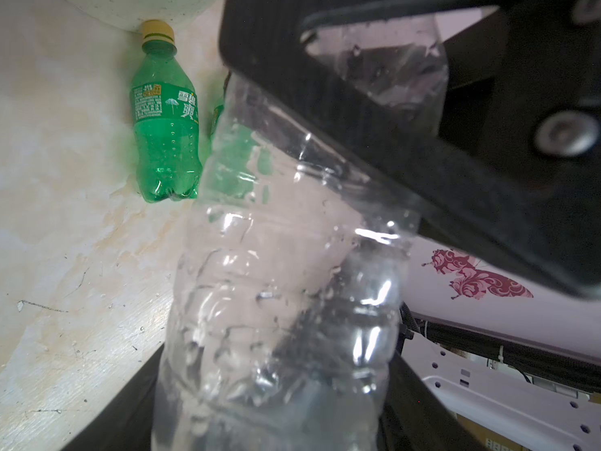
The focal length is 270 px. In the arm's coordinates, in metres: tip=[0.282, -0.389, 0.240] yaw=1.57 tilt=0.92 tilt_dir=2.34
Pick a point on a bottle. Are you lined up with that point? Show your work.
Bottle: pixel (164, 98)
Where the gripper would land, going straight down: (105, 277)
Gap right in the image ~ 0.023 m
Gap up in the image ~ 0.150 m
Image right, in the arm's axes = (cos(yaw), sin(yaw)) = (cos(1.57), sin(1.57)) = (0.001, 1.000)
Image up, in the arm's axes = (-sin(yaw), cos(yaw)) = (-1.000, 0.001)
Move = gap right * image right + gap up * image up = 0.023 * (0.001, 1.000) + 0.150 * (-1.000, 0.001) = (-0.150, 0.023) m
New position = tip + move = (0.282, -0.389) + (-0.150, 0.023) = (0.132, -0.366) m
Length of the move = sqrt((-0.150)**2 + 0.023**2) = 0.152 m
Lined up (within 0.02 m)? 0.152 >= 0.02, so no
